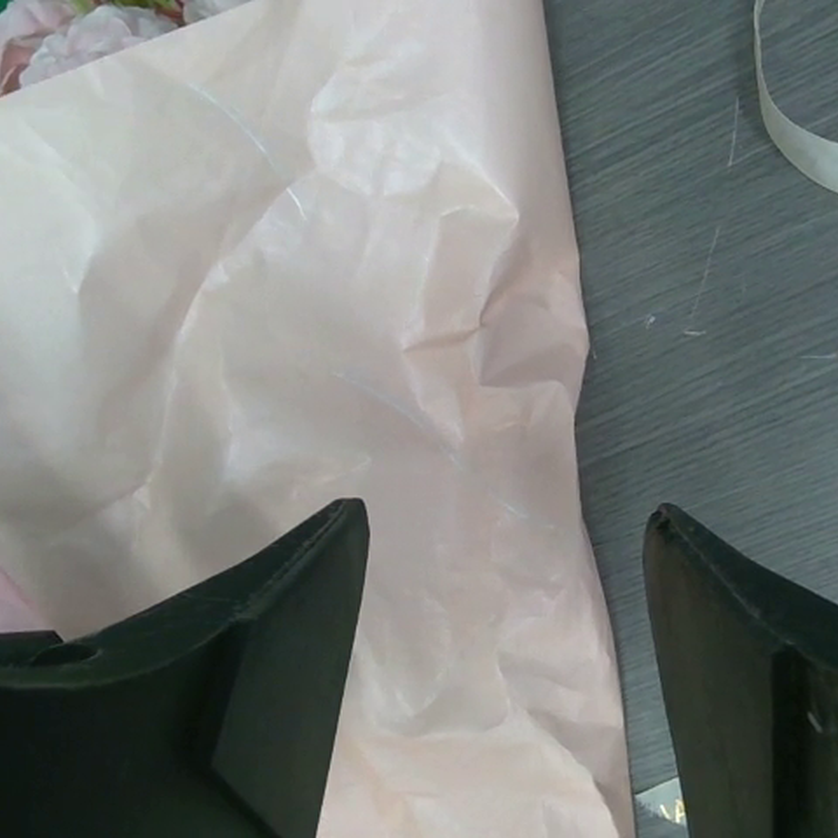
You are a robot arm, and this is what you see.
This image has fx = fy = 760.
**Question:** Relative to the paper @ (187, 288), is the camera's pointing error a rightward one?
**Answer:** yes

**Question:** If this photo were rotated a quarter turn clockwise, which part would the paper @ (187, 288) end up in, top or bottom?
**Answer:** top

